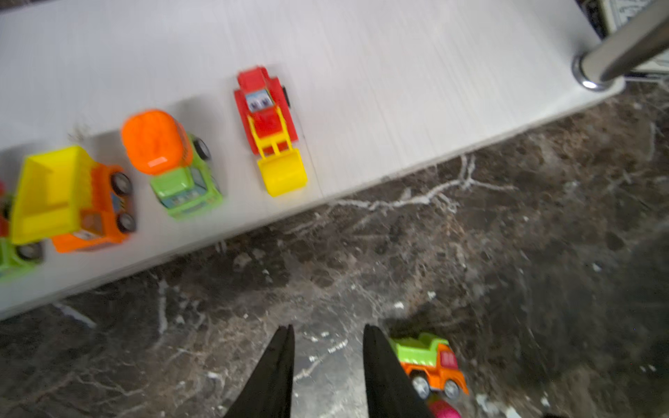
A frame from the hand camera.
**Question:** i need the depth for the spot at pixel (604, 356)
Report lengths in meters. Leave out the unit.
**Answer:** 0.192

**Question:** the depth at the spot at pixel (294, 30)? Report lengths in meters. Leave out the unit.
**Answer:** 0.172

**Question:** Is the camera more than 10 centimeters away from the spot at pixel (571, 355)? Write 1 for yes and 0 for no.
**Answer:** 1

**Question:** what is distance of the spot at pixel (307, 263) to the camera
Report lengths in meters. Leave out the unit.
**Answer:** 0.203

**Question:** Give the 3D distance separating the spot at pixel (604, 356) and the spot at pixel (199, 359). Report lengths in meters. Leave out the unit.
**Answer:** 0.327

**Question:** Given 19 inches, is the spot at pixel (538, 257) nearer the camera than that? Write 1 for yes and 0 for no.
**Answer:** 1

